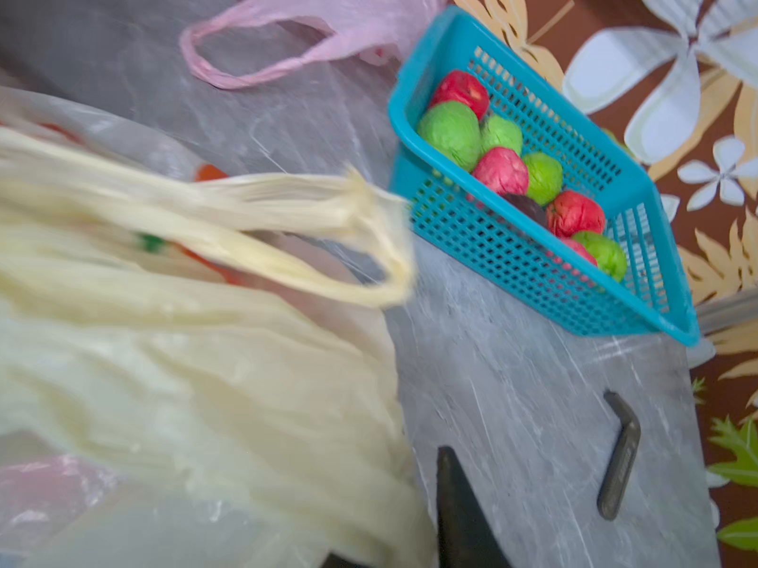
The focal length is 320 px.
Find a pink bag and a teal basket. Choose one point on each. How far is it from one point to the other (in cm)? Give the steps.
Pink bag: at (376, 30), depth ≈ 29.6 cm
Teal basket: at (461, 217), depth ≈ 28.3 cm
Gap across the image ≈ 18.2 cm
Depth gap = 29.6 - 28.3 = 1.3 cm
Distance = √(gap across the image² + depth gap²) = √(18.2² + 1.3²) = 18.2 cm
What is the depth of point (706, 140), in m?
0.422
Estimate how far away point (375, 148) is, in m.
0.354
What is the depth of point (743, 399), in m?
0.472
